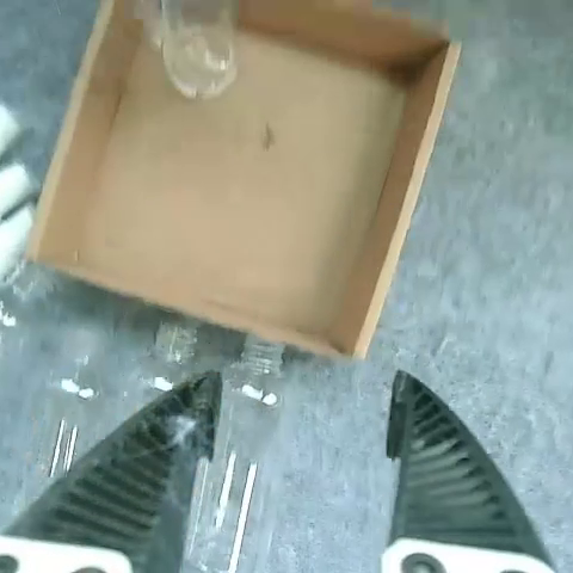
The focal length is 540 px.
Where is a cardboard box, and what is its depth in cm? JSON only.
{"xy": [248, 209], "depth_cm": 27.2}
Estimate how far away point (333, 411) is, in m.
0.275
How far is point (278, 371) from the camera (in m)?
0.274
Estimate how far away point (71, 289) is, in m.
0.272
